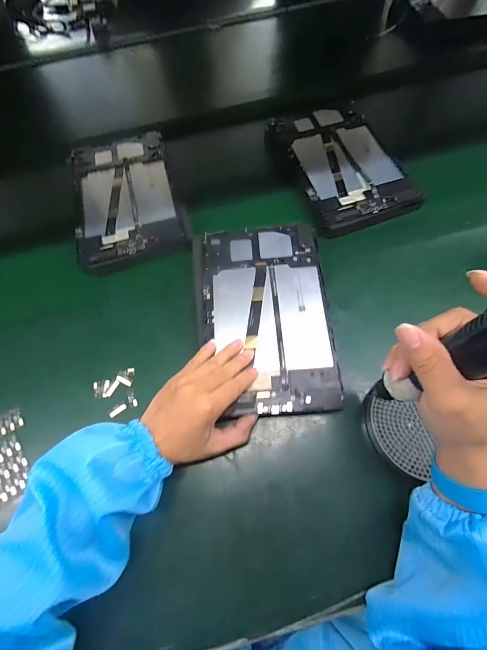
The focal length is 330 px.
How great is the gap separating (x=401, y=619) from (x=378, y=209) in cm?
45.3

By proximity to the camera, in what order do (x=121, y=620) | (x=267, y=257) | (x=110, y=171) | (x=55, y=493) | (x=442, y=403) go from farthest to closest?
(x=110, y=171)
(x=267, y=257)
(x=121, y=620)
(x=55, y=493)
(x=442, y=403)

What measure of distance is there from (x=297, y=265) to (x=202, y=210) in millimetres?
172

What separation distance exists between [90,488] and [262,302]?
0.836ft

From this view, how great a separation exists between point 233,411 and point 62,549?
181mm

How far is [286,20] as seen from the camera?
839 mm

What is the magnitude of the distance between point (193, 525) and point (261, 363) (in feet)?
0.595

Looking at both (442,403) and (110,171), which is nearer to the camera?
(442,403)

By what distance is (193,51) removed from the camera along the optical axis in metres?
1.062

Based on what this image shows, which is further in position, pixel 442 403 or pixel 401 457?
pixel 401 457

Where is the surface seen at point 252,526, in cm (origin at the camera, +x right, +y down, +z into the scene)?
(0.9, 20.6, 33.3)

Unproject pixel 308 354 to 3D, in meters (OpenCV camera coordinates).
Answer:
(0.074, 0.034, 0.368)

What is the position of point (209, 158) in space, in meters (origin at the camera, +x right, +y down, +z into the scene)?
(-0.067, -0.323, 0.634)

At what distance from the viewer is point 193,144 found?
62.7cm

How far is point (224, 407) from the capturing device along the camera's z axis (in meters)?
0.317

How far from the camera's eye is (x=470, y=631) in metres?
0.249

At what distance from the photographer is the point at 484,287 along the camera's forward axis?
0.200 meters

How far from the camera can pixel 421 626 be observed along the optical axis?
0.276m

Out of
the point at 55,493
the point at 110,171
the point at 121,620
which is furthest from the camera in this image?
the point at 110,171

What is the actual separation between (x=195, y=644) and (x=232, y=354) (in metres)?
0.268

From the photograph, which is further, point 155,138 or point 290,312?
point 155,138

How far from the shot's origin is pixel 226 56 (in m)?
1.036

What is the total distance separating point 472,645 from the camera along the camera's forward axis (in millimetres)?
248
